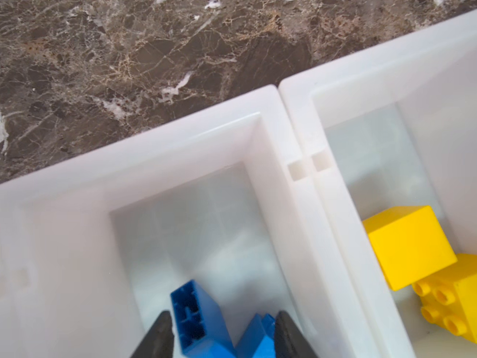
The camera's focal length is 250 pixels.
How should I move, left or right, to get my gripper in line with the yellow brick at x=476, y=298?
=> right
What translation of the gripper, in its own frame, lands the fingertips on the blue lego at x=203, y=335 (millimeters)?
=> 9 left, 40 down, 24 forward
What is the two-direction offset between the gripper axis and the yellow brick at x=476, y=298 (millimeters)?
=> 140 right, 25 down
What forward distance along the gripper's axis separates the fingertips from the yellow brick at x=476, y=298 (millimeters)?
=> 31
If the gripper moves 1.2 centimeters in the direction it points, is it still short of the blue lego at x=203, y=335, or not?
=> Yes.
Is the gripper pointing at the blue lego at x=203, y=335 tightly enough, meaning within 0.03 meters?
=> No.
